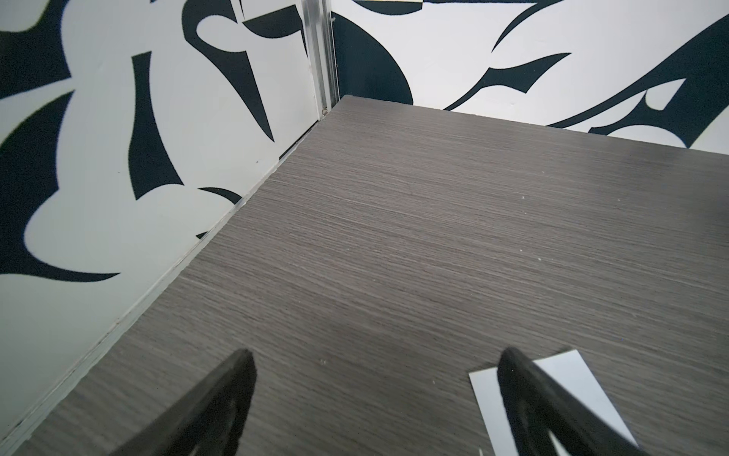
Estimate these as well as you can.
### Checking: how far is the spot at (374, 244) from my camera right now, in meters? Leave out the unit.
0.230

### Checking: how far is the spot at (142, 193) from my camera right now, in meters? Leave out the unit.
0.246

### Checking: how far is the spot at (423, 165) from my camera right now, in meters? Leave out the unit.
0.311

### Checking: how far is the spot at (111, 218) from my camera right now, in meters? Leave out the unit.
0.227

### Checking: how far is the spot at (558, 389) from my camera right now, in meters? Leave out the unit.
0.068

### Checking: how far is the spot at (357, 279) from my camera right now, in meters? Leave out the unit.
0.206

